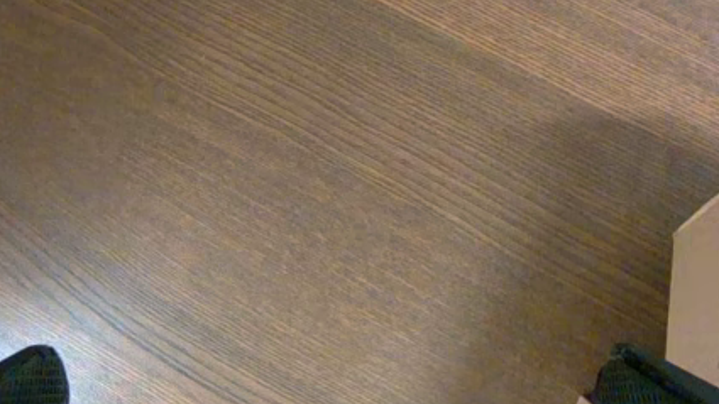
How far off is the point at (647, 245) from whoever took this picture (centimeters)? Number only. 33.3
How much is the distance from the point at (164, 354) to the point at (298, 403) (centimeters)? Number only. 9.2
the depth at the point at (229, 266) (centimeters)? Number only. 35.4
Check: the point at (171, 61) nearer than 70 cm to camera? Yep
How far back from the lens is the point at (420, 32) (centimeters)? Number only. 34.8
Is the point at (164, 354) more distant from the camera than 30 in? Nope
